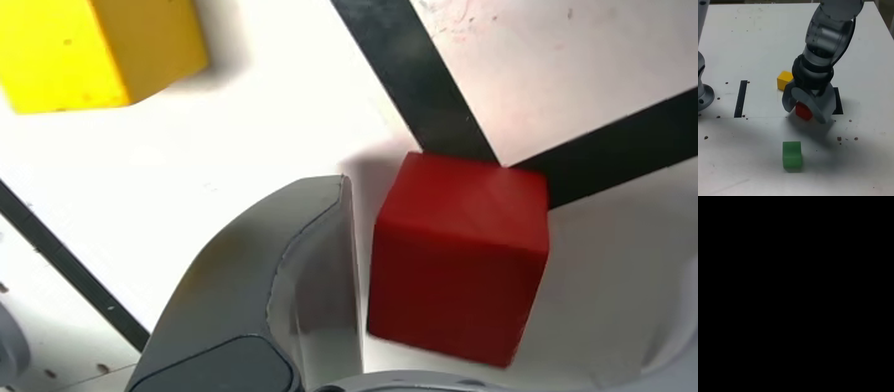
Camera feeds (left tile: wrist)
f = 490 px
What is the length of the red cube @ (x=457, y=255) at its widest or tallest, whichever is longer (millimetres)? around 54 mm
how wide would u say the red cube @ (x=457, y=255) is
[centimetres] around 3.8 cm
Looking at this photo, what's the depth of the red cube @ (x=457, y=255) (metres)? around 0.107 m
